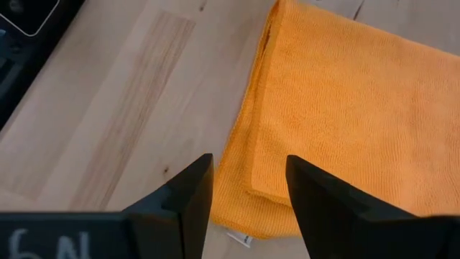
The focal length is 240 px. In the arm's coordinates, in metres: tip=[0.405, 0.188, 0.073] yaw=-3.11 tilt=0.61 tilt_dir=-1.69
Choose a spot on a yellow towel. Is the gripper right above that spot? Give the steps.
Yellow towel: pixel (352, 103)
Where the gripper would land: (235, 177)
Gap right in the picture ≈ 0.103 m
Gap up in the picture ≈ 0.065 m
Picture right, in the arm's axes = (cos(yaw), sin(yaw)) = (cos(-3.11), sin(-3.11)) = (-1.000, -0.032)
Picture up, in the arm's axes = (-sin(yaw), cos(yaw)) = (0.032, -1.000)
Move = gap right * picture right + gap up * picture up = 0.103 * (-1.000, -0.032) + 0.065 * (0.032, -1.000) = (-0.101, -0.068) m
Goal = tip + move = (0.405, 0.188) + (-0.101, -0.068) = (0.304, 0.120) m
Distance to move = sqrt((-0.101)^2 + (-0.068)^2) = 0.122 m
Lined up (within 0.02 m)? 0.122 >= 0.02, so no
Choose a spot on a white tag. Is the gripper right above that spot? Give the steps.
White tag: pixel (241, 237)
Where the gripper would land: (235, 177)
Gap right in the picture ≈ 0.006 m
Gap up in the picture ≈ -0.045 m
Picture right, in the arm's axes = (cos(yaw), sin(yaw)) = (cos(-3.11), sin(-3.11)) = (-1.000, -0.032)
Picture up, in the arm's axes = (-sin(yaw), cos(yaw)) = (0.032, -1.000)
Move = gap right * picture right + gap up * picture up = 0.006 * (-1.000, -0.032) + (-0.045) * (0.032, -1.000) = (-0.007, 0.045) m
Goal = tip + move = (0.405, 0.188) + (-0.007, 0.045) = (0.398, 0.233) m
Distance to move = sqrt((-0.007)^2 + 0.045^2) = 0.046 m
Lined up (within 0.02 m)? 0.046 >= 0.02, so no
